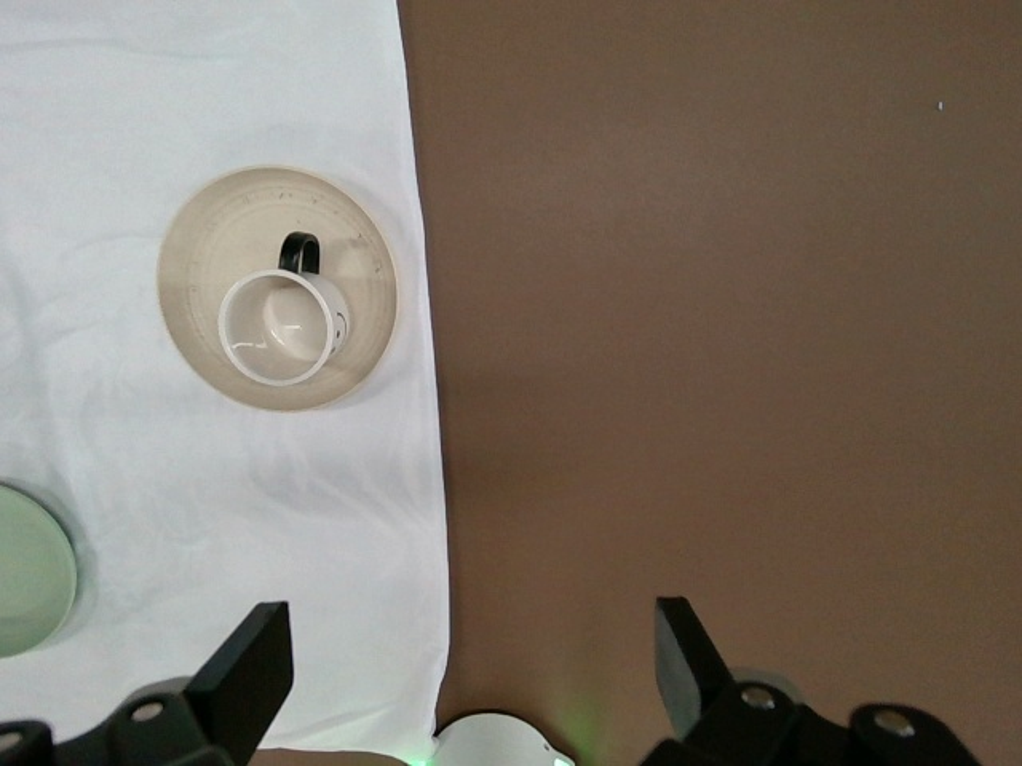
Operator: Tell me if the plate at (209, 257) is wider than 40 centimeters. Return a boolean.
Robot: false
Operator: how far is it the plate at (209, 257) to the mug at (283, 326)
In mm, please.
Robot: 93 millimeters
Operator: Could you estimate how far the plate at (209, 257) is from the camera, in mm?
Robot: That's 581 millimeters.
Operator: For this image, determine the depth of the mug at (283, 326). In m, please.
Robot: Its depth is about 0.593 meters.
